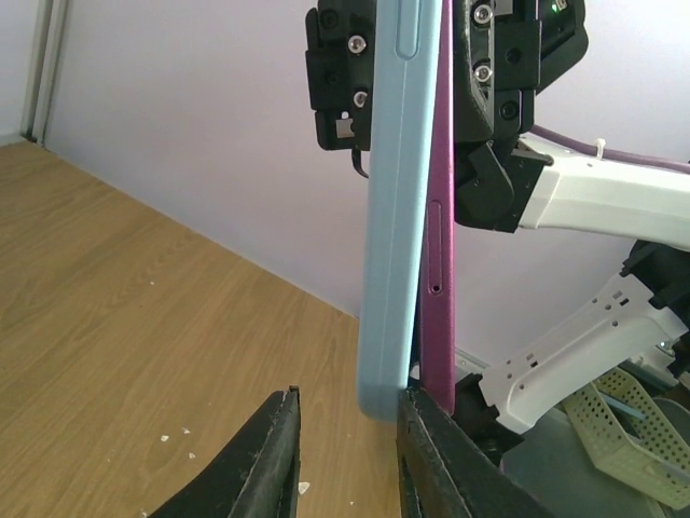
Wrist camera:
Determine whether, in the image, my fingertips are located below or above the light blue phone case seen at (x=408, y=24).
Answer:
below
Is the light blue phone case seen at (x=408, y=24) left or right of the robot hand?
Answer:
right
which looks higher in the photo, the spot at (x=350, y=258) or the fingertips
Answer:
the spot at (x=350, y=258)
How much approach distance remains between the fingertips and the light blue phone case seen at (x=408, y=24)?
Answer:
~15 millimeters
